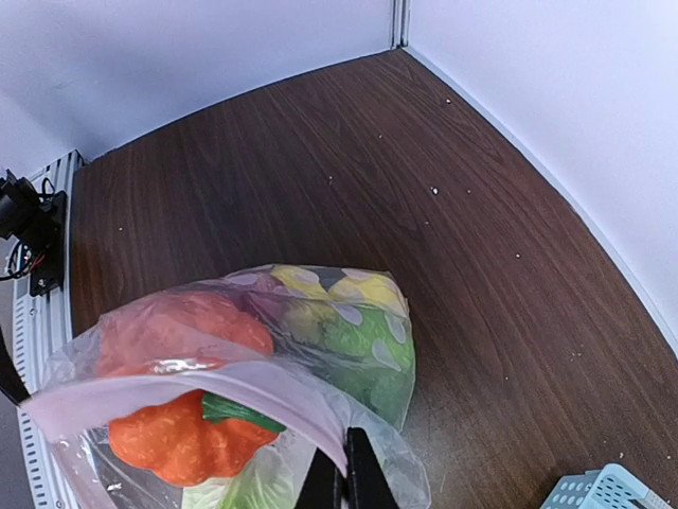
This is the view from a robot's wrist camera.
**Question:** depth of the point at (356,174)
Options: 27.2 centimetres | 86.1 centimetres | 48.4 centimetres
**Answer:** 48.4 centimetres

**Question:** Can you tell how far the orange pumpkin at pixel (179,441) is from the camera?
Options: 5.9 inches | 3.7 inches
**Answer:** 3.7 inches

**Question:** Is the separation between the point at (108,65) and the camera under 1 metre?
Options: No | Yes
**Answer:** Yes

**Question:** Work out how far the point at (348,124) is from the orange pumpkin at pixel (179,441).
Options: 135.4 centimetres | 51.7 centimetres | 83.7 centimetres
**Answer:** 51.7 centimetres

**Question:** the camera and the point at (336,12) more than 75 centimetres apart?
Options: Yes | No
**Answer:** No

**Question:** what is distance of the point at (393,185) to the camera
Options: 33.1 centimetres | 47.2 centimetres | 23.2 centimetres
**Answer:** 47.2 centimetres

